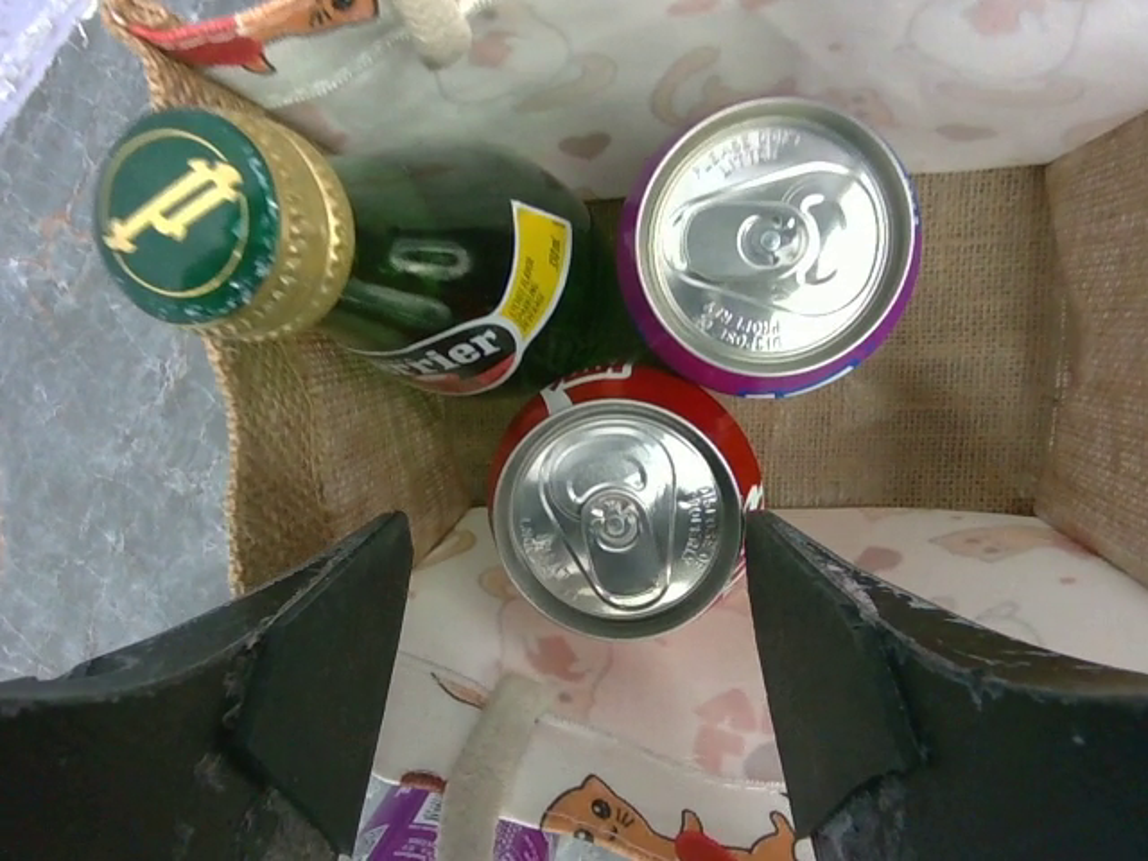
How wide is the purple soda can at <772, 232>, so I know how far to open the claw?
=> 2.4 in
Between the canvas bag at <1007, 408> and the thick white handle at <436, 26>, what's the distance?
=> 8.5 in
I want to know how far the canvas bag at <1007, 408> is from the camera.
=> 9.4 in
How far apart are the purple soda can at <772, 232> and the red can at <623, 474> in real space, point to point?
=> 2.3 in
